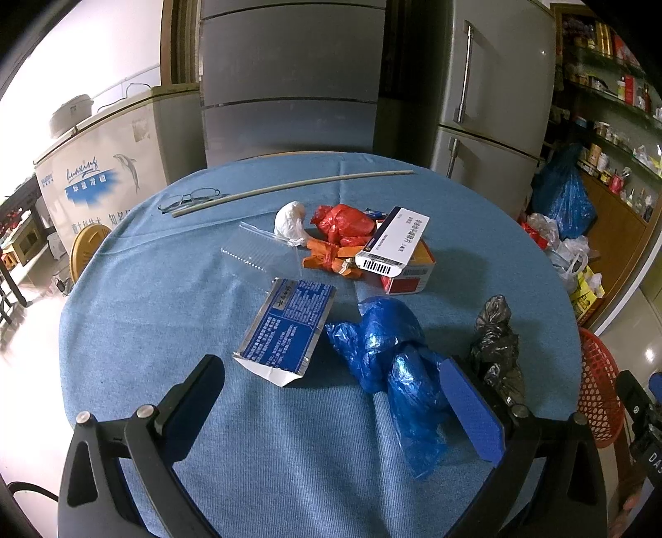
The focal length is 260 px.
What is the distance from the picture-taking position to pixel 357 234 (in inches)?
12.54

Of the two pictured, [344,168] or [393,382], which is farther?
[344,168]

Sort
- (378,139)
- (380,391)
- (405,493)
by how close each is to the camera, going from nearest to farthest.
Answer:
(405,493), (380,391), (378,139)

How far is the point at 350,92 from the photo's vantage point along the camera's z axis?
0.63 metres

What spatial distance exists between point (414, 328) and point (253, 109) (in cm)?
83.3

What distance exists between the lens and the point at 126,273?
11.82 inches

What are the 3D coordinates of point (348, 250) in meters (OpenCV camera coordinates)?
(0.022, -0.039, 0.310)

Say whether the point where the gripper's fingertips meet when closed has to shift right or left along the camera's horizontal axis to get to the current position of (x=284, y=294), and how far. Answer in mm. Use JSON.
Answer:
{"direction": "left", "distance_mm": 41}

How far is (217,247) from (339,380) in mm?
259

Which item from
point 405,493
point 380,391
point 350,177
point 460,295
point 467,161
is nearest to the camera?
point 405,493

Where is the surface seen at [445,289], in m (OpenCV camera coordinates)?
(0.150, 0.009, 0.307)

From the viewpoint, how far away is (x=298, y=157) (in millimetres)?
679

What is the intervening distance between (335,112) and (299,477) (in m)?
0.88

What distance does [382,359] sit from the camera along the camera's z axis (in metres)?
0.17

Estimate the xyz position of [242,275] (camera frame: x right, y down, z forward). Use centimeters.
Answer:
(-10.2, -0.9, 28.3)

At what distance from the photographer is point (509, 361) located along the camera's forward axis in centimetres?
16.4

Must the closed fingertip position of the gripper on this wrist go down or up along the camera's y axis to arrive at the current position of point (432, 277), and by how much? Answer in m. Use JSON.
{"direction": "up", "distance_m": 0.041}

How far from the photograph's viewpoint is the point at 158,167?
0.83m

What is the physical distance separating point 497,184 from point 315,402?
3.569ft

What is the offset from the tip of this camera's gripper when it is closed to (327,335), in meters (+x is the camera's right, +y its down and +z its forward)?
(-0.003, 0.017, 0.120)

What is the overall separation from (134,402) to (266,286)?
19.4 centimetres

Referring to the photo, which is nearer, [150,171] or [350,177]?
[350,177]

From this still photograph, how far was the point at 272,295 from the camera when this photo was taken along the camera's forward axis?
0.23 metres

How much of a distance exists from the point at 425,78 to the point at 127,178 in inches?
54.68

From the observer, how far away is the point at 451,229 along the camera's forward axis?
0.42 meters

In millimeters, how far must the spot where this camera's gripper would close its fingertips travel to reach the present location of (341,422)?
100
